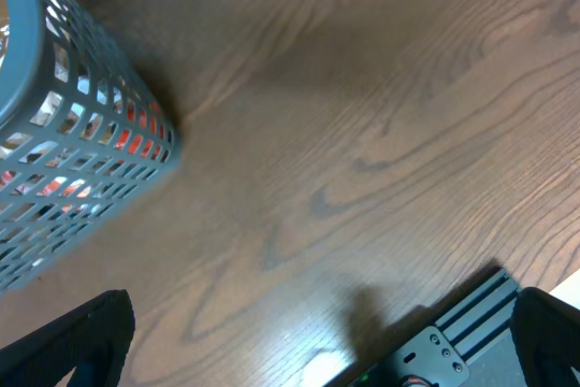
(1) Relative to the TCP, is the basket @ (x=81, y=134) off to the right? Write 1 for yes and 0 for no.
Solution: 0
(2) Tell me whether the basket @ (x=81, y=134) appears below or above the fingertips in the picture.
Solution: above
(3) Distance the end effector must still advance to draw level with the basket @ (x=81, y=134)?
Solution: about 20.5 cm
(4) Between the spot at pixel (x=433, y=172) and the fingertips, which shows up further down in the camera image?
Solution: the fingertips
